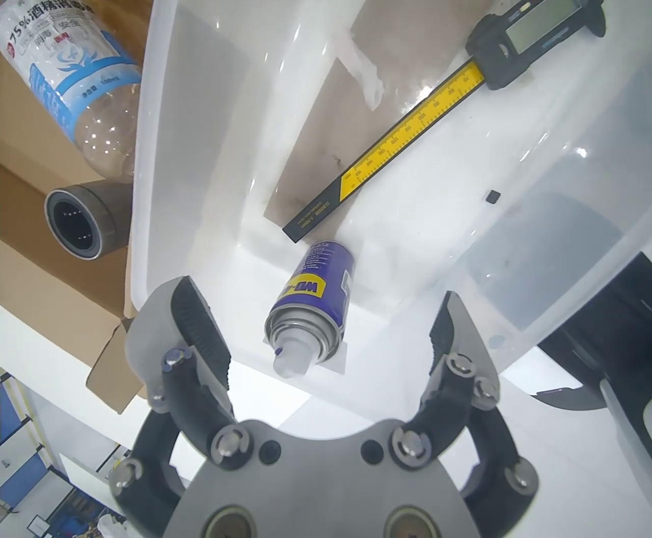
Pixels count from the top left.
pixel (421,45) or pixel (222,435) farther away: pixel (421,45)
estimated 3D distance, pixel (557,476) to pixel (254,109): 217.9 cm
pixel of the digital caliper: (408,135)
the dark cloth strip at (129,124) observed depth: no dark cloth strip in view
